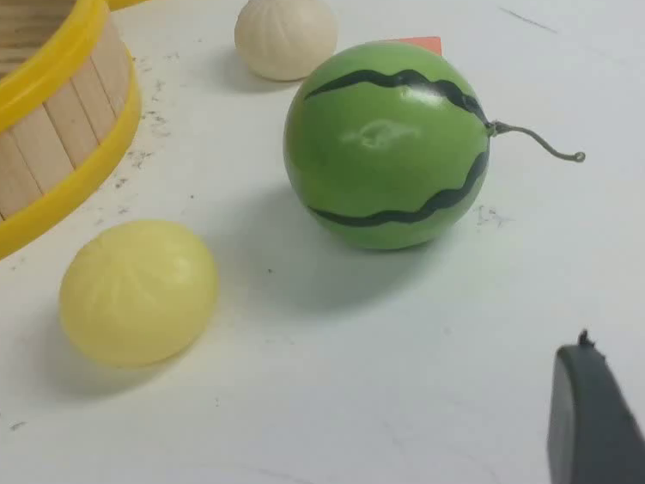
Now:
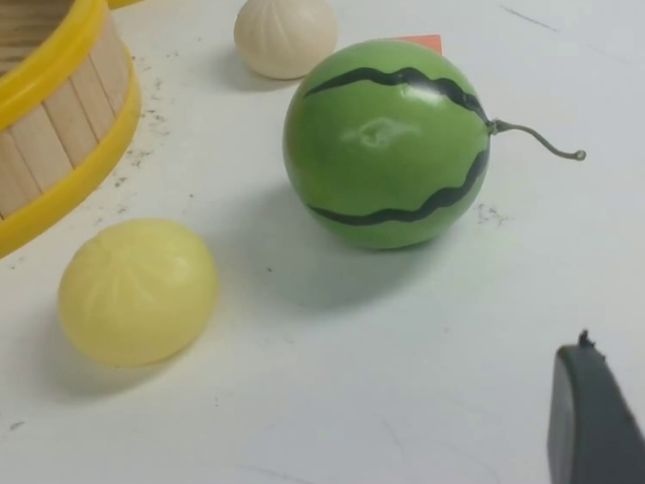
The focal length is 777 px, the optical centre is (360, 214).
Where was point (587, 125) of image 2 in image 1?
[586, 126]
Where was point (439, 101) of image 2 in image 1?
[439, 102]
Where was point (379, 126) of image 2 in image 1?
[379, 128]
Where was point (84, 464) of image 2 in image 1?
[85, 464]
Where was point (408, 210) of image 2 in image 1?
[408, 211]
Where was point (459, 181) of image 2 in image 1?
[459, 183]
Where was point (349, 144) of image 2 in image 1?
[350, 146]
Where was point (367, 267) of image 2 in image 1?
[367, 268]
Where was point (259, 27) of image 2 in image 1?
[260, 29]
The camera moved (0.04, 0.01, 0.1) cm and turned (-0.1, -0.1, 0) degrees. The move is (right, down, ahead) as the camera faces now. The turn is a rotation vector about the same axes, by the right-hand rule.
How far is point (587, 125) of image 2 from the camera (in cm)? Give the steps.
Match in image 1: (586, 126)
Lens distortion: small
With the camera's turn undone = (586, 126) rotated by (0.1, 0.1, 0) degrees = (588, 125)
Shift in x = 588 - 587 = 1 px, too small to triangulate
Depth by eye: about 34.8 cm
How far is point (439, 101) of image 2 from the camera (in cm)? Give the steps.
Match in image 1: (439, 102)
Lens distortion: small
With the camera's turn undone = (439, 102) rotated by (0.1, 0.1, 0) degrees = (440, 101)
Shift in x = 440 - 439 = 1 px, too small to triangulate
Depth by eye: about 26.0 cm
